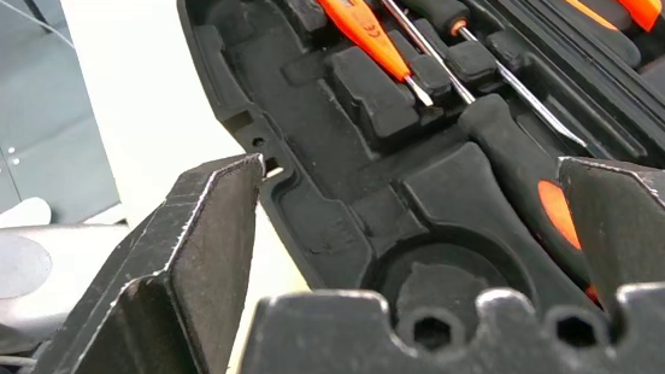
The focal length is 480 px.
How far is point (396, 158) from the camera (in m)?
0.21
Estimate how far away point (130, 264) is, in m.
0.06
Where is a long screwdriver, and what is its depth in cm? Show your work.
Location: (341, 1)
Edges: (351, 40), (377, 20)
Apparent size = √((377 - 351)² + (40 - 20)²) = 33 px
Physical size ≈ 1.6 cm
Distance = focal length · physical size / apparent size = 480 · 1.6 / 33 = 23.3 cm
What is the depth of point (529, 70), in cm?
22.1
